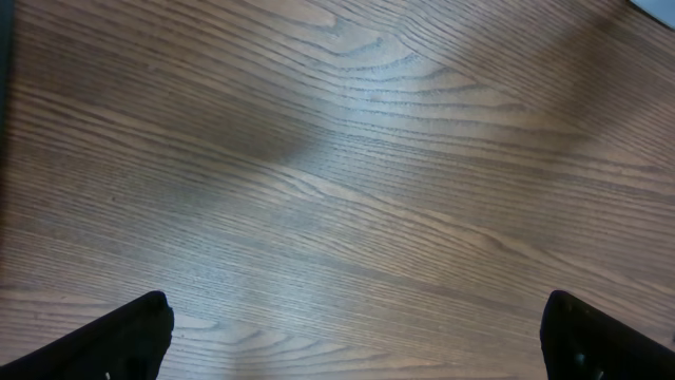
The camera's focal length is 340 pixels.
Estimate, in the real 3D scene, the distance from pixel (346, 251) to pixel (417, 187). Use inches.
Close to 3.5 in.

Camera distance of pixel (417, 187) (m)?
Roughly 0.311 m from the viewpoint.

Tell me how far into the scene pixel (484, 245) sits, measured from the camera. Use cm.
34.5 cm or so.

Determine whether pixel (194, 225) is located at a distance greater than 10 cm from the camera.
yes

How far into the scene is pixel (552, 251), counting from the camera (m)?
Close to 0.364 m.

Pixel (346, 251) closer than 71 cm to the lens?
yes

